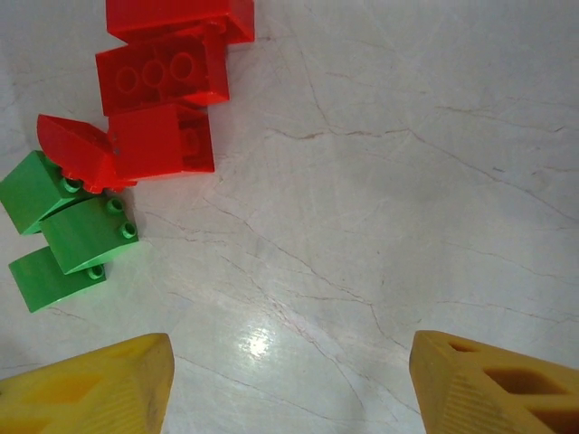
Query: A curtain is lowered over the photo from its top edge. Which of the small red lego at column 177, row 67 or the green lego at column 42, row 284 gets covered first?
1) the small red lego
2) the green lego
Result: 1) the small red lego
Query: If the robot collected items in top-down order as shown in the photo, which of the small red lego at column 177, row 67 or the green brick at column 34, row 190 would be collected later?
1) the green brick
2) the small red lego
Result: 1) the green brick
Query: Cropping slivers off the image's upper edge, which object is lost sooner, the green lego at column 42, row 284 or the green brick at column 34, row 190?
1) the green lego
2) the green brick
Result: 2) the green brick
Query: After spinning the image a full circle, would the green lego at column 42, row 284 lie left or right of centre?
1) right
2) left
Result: 2) left
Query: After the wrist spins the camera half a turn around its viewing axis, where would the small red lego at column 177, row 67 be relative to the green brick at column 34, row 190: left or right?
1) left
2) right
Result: 1) left
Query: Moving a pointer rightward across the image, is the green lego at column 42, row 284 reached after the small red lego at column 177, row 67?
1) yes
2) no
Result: 2) no
